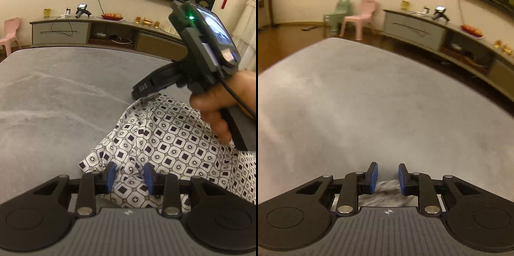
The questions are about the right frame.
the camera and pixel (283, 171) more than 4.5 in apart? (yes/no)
yes
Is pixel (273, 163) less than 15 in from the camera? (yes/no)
yes
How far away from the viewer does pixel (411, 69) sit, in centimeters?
about 35.3 cm
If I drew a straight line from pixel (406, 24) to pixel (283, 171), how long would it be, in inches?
about 57.5 in
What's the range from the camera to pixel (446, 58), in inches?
about 45.5 in
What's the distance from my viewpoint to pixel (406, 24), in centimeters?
about 113.5 cm
